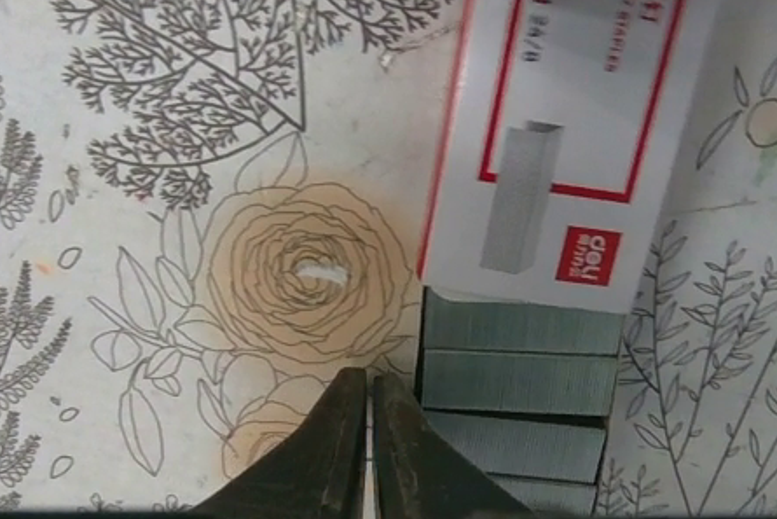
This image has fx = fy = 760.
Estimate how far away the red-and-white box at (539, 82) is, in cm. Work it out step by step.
True size: about 3.9 cm
Opposite edges: (457, 61), (686, 120)
Size in pixels = sqrt((686 - 457)^2 + (120 - 61)^2) = 236 px
Depth = focal length * true size / size in pixels = 760 * 3.9 / 236 = 12.6 cm
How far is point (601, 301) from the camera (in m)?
0.133
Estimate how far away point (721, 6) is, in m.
0.127
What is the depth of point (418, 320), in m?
0.148
